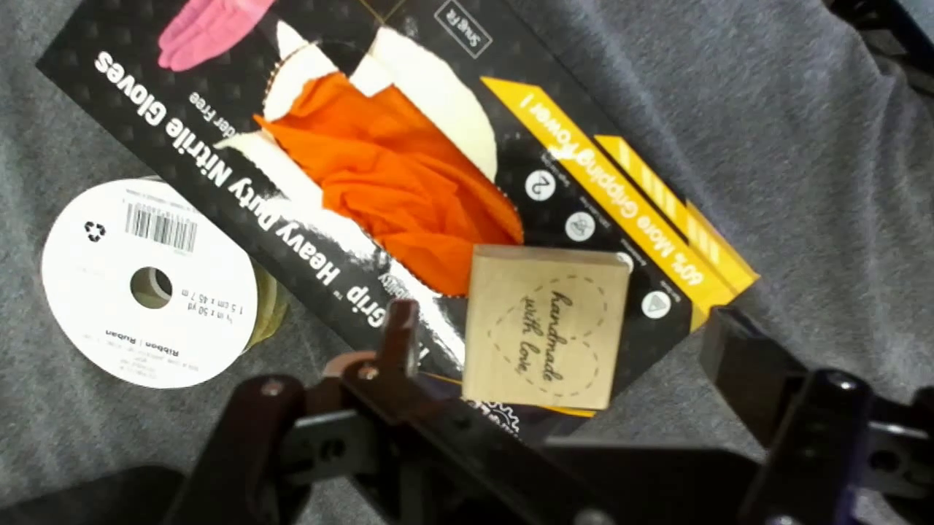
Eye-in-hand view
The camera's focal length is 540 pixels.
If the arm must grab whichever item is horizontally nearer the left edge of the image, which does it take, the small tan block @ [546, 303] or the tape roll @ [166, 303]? the tape roll
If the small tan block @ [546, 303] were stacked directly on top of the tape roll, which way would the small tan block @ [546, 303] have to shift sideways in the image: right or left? left
